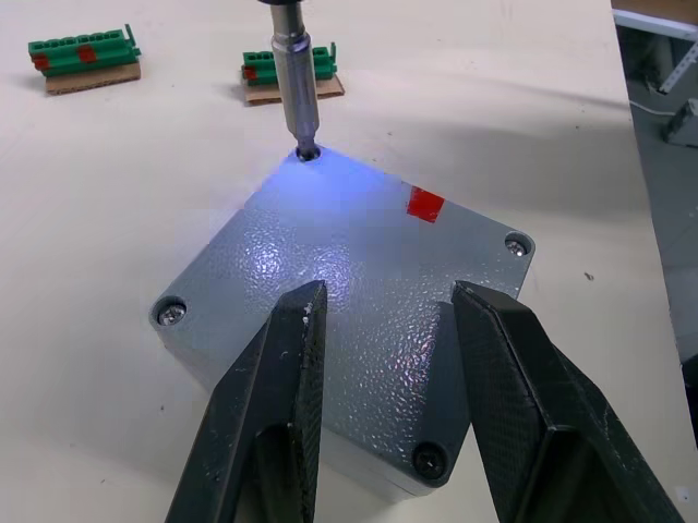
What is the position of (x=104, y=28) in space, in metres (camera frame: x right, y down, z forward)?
(-0.133, -0.126, 0.229)

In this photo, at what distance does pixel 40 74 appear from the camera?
20.7cm

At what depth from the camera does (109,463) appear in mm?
120

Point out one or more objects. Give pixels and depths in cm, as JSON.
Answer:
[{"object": "lid", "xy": [349, 316], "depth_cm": 10.4}]

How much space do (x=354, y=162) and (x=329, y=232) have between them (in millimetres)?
29

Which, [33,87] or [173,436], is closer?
[173,436]

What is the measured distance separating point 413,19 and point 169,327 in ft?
0.77

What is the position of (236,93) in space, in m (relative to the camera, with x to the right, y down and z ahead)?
(-0.056, -0.082, 0.209)

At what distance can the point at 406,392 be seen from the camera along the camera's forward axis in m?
0.09

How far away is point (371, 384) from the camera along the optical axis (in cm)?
9.4

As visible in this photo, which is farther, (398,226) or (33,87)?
(33,87)

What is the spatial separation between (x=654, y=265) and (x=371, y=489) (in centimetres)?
14.5

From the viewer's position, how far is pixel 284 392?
2.45 inches

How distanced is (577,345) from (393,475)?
0.307 ft

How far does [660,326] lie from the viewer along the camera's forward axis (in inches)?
6.22

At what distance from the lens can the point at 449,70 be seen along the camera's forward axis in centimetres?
22.9

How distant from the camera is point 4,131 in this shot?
0.19 metres
